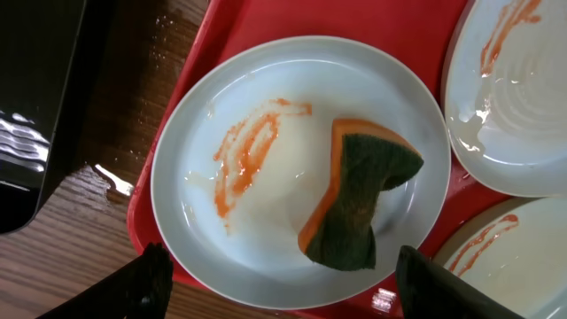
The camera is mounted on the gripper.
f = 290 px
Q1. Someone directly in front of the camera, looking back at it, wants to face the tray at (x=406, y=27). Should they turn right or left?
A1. left

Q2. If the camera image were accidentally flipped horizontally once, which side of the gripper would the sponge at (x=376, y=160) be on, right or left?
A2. left

